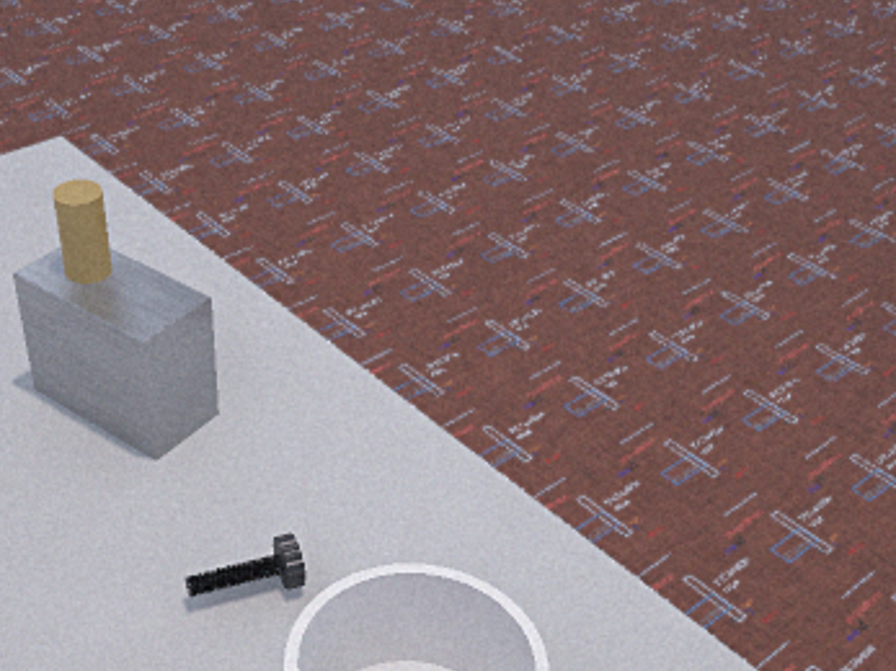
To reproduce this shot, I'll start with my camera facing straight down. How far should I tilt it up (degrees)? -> 53°
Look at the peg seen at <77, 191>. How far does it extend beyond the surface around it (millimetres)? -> 35 mm
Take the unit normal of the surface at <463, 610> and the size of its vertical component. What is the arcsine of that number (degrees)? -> 5°
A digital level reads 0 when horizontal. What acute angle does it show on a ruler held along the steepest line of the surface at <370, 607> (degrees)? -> 84°
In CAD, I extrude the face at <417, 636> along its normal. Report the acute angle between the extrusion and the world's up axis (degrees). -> 83°
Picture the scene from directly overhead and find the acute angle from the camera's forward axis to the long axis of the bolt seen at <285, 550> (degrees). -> 64°
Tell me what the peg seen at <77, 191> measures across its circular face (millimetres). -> 18 mm
